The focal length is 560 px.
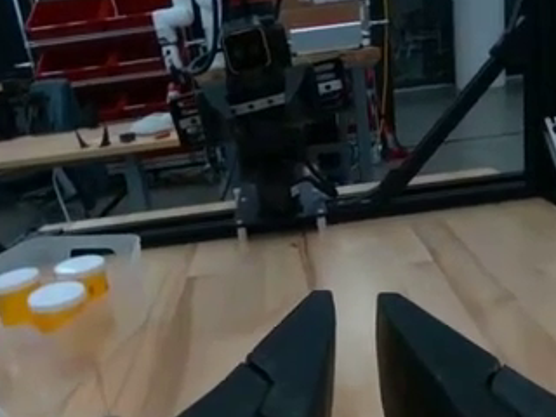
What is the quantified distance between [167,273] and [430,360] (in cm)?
62.7

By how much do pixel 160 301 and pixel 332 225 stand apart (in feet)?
0.879

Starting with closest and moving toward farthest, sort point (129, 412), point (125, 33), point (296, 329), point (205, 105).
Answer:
point (296, 329), point (129, 412), point (205, 105), point (125, 33)

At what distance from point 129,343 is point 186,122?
22.4 centimetres

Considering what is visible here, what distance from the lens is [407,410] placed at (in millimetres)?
83

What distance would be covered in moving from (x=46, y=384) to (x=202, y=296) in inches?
7.18

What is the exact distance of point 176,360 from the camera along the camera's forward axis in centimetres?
48.3

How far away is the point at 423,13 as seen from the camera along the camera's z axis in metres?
4.757

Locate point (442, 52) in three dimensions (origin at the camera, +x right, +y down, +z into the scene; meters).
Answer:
(1.423, -1.341, 4.819)

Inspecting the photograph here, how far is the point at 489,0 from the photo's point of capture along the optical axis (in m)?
4.721

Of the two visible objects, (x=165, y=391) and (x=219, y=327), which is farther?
(x=219, y=327)

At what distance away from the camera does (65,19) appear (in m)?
4.302

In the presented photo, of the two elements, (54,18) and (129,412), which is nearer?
(129,412)

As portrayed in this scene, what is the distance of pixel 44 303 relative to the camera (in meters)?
0.466

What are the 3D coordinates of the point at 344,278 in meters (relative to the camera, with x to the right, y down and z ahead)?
(0.072, 0.076, 0.599)

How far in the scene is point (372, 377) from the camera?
0.420 m

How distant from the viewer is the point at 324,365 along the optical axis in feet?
0.250

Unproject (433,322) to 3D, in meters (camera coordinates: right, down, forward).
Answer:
(0.025, 0.018, 0.087)

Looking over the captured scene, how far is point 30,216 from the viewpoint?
3.783 meters

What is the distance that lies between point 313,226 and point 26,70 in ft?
13.372

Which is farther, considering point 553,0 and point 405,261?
point 553,0

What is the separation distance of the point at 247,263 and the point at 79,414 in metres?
0.293

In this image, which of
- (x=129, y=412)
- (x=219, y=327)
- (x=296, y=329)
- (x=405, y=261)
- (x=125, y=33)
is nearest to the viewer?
(x=296, y=329)
